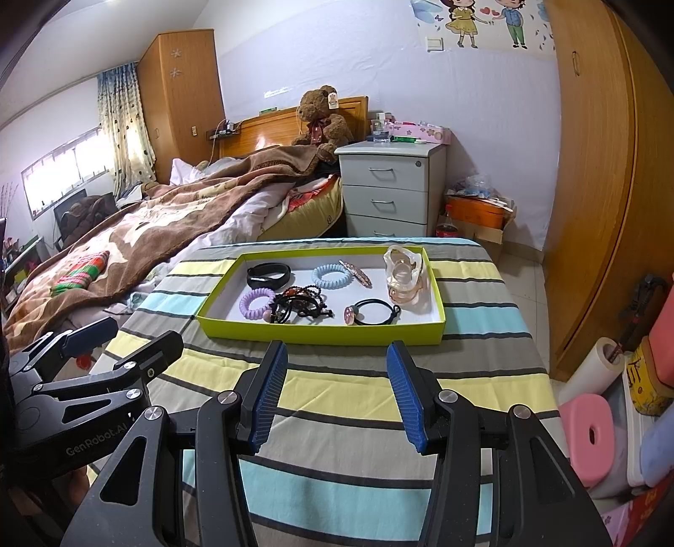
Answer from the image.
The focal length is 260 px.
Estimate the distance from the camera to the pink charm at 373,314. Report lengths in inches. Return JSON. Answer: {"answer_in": 11.8}
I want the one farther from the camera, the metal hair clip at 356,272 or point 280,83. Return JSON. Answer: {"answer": "point 280,83"}
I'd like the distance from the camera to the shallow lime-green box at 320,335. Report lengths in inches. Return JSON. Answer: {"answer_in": 10.1}
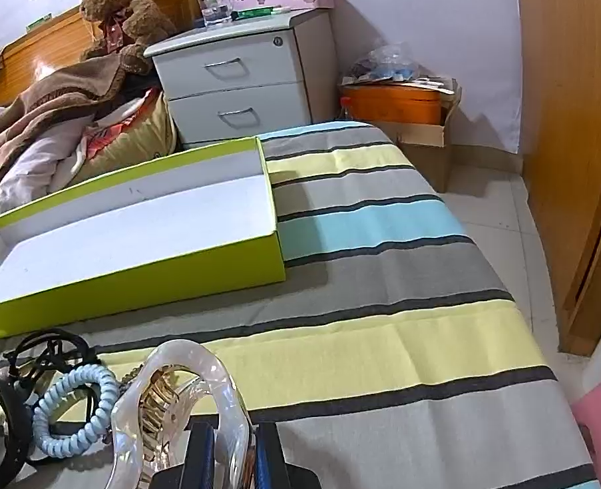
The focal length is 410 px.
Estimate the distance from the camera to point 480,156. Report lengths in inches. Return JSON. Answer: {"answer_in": 53.6}
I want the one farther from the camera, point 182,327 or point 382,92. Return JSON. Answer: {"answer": "point 382,92"}
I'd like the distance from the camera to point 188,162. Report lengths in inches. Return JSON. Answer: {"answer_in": 13.5}
